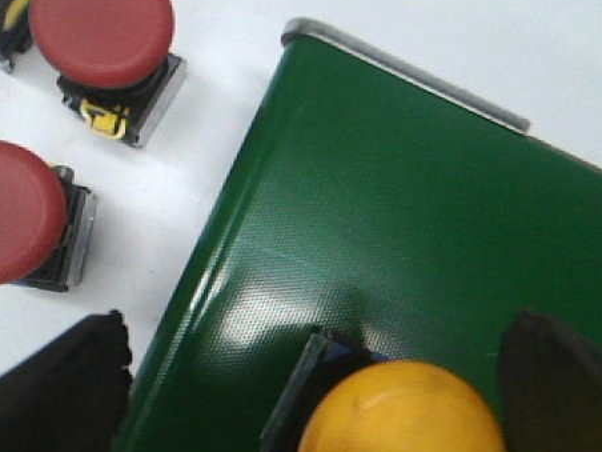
Of the spot at pixel (541, 159) and the spot at pixel (161, 264), the one with the larger depth is the spot at pixel (161, 264).
distance from the spot at pixel (231, 387) to the spot at pixel (542, 144) is roughly 12.0cm
The range from the camera to the spot at pixel (542, 144) is 20.4cm.
Along the camera's viewing axis, the spot at pixel (231, 387) is 18.3cm out.
Along the camera's viewing axis, the spot at pixel (330, 143) is 19.4cm out.
Seen from the camera, the spot at pixel (368, 103) lies at a depth of 19.6cm.
The spot at pixel (201, 414) appears at a camera distance of 18.1cm.
